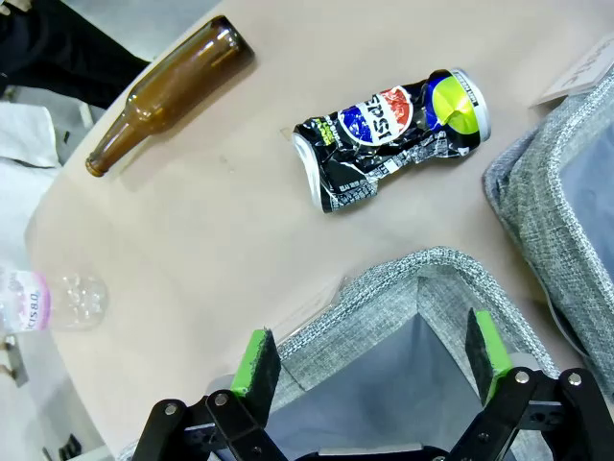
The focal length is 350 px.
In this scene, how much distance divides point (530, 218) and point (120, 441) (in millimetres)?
421

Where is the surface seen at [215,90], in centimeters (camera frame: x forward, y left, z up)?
(29.6, 8.5, 13.4)

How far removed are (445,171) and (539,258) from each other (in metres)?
0.100

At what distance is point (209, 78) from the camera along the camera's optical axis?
27.3 centimetres

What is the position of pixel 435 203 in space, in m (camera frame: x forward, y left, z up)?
(0.233, -0.090, 0.023)

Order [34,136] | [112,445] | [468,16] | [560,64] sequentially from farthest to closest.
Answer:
[34,136], [112,445], [468,16], [560,64]

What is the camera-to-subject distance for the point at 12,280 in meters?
0.219

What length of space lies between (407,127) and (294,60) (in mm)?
134

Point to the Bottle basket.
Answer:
(422, 274)

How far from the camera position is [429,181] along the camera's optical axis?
0.235 meters

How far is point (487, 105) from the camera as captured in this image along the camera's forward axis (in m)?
0.227

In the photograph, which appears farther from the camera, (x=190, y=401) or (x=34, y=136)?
(x=34, y=136)

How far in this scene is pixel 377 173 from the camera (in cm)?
21.2

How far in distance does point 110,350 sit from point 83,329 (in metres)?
0.048

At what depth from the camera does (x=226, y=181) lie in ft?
0.923

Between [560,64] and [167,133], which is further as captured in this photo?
[167,133]

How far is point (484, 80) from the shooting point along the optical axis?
0.229 metres

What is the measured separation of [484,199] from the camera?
0.222 m
